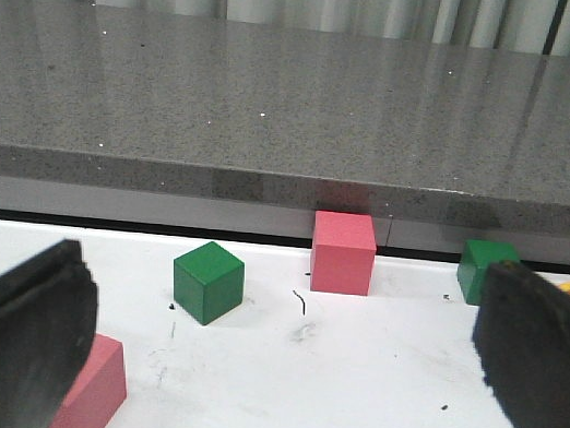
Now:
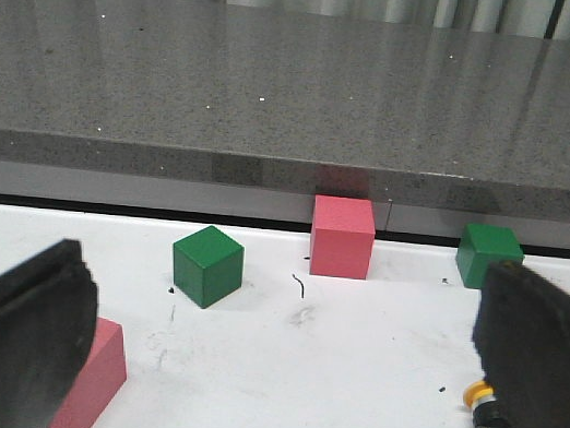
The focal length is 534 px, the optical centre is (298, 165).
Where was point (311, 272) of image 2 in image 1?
[312, 288]
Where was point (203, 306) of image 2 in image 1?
[204, 323]
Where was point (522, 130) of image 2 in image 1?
[522, 146]
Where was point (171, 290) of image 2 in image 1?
[172, 307]
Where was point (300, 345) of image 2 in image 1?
[301, 363]
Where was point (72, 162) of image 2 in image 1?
[73, 177]
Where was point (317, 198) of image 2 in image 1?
[317, 213]
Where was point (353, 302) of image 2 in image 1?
[354, 319]
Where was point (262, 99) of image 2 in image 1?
[263, 115]
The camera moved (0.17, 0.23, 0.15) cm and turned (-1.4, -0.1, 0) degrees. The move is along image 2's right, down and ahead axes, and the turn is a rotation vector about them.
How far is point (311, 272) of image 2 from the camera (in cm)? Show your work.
Match in image 1: (312, 288)
Lens distortion: small
With the camera's turn undone = (312, 288) rotated by (1.4, 0.1, 0) degrees = (313, 274)
Parallax in x = 313 - 311 = 2 px, too small to triangulate
Depth by eye ≈ 54.7 cm
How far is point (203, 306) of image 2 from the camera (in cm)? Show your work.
Match in image 1: (204, 323)
Lens distortion: small
With the camera's turn undone = (204, 323) rotated by (1.4, 0.1, 0) degrees = (206, 309)
Parallax in x = 206 - 203 = 3 px, too small to triangulate
Depth by eye ≈ 49.1 cm
